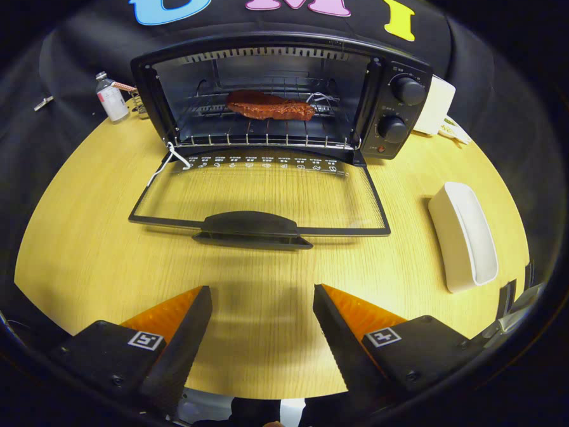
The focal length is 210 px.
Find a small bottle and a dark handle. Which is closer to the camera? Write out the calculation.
Small bottle: pixel (110, 99), depth ≈ 33.6 cm
Dark handle: pixel (252, 227), depth ≈ 18.3 cm
Depths: 18.3 < 33.6
Answer: dark handle
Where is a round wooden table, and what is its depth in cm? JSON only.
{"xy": [89, 249], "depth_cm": 21.6}
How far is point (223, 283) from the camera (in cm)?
18.6
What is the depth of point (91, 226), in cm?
23.8
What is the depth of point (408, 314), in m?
0.14
